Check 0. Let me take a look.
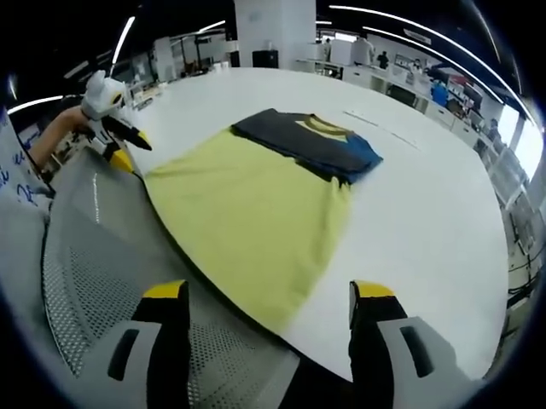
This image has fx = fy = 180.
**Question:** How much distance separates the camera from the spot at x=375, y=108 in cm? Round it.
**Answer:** around 56 cm

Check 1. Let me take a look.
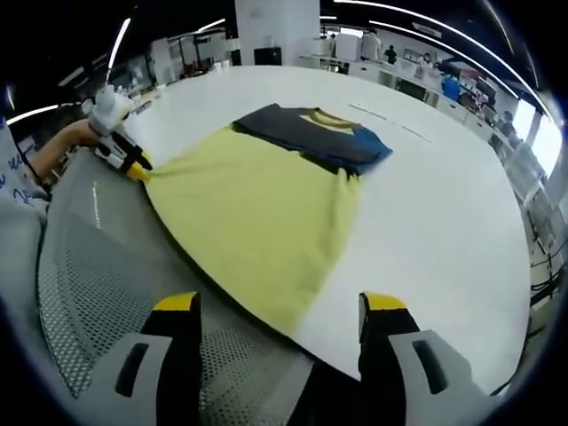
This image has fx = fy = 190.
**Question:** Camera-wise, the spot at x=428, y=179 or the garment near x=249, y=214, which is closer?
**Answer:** the garment near x=249, y=214

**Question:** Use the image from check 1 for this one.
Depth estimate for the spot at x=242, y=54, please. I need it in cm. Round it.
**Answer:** around 241 cm

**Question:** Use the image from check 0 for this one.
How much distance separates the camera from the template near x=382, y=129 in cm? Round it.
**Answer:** around 43 cm

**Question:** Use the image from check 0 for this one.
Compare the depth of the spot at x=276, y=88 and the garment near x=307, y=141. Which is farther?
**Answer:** the spot at x=276, y=88

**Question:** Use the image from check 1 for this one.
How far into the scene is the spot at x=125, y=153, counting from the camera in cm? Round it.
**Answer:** around 27 cm

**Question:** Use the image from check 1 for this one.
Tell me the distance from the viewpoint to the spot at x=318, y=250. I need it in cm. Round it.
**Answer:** around 20 cm

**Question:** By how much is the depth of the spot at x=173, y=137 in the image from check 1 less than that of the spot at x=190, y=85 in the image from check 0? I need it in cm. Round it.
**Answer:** 53 cm

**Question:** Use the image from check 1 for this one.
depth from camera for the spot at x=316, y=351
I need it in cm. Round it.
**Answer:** around 14 cm

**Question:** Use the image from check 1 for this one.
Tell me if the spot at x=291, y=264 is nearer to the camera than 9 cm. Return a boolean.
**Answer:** false

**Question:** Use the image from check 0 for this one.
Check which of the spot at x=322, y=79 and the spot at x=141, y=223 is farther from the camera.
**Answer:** the spot at x=322, y=79

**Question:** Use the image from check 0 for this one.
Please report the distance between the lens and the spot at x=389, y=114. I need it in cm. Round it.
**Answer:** around 53 cm

